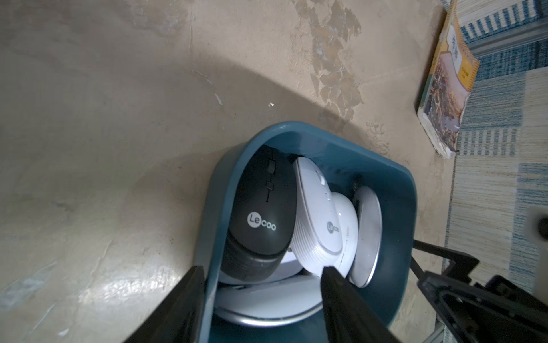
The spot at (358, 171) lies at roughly 21.9cm from the camera.
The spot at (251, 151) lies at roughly 10.4cm from the camera.
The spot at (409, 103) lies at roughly 33.8cm from the camera.
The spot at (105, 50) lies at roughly 11.5cm from the camera.
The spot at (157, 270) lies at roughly 13.4cm from the camera.
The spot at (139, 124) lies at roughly 12.5cm from the camera.
